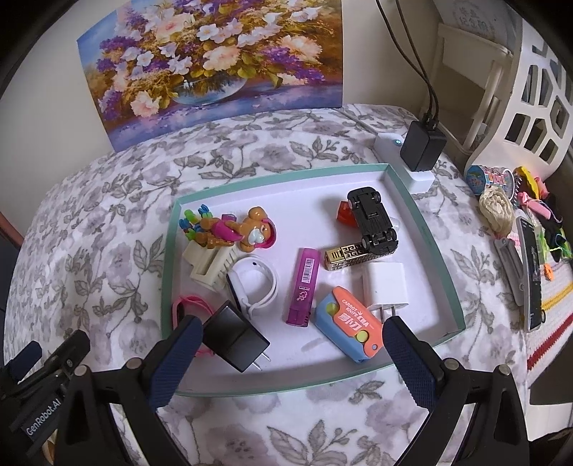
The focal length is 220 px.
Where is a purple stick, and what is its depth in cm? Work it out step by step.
Position in the image: (304, 287)
Edges: (296, 326), (311, 248)
Apparent span = sqrt((311 - 296)^2 + (326 - 248)^2) = 79 px
Physical span: about 8.0 cm
Distance from the camera = focal length * physical span / apparent span = 220 * 8.0 / 79 = 22.3 cm
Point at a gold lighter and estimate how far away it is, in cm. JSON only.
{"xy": [345, 256], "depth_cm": 21.1}
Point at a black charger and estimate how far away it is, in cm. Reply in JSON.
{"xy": [234, 335], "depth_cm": 16.4}
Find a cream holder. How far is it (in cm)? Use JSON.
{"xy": [210, 263], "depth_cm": 21.3}
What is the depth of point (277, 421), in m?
0.16
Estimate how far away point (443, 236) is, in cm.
24.1
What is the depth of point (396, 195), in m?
0.26
